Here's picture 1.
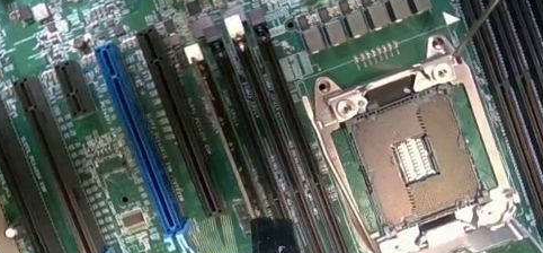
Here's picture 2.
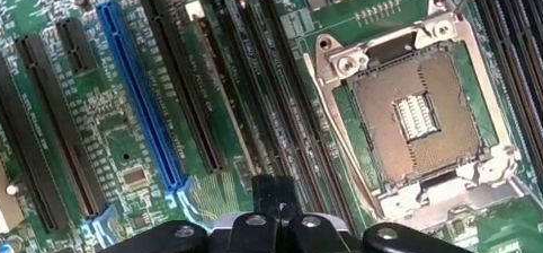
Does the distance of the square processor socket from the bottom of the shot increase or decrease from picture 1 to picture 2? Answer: increase
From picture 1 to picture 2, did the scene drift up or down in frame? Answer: up
